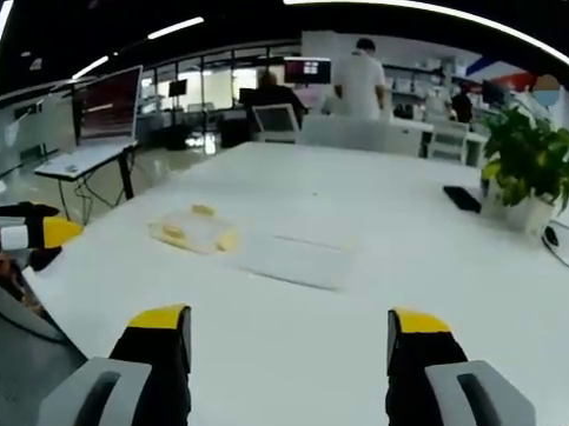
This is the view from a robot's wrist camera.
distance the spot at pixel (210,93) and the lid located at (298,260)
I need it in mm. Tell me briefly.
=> Estimated: 6002 mm.
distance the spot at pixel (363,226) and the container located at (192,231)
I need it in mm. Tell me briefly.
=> Estimated: 351 mm.
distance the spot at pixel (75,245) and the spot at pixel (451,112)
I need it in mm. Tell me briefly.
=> Estimated: 4717 mm.
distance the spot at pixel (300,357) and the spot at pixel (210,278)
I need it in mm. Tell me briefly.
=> Estimated: 187 mm.
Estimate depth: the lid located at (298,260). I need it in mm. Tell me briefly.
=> I'd estimate 406 mm.
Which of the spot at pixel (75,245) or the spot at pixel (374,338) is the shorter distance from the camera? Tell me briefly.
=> The nearer one is the spot at pixel (374,338).
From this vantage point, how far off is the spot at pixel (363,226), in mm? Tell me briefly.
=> The camera is 503 mm from the spot at pixel (363,226).
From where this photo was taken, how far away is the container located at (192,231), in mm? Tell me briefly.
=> Roughly 482 mm.
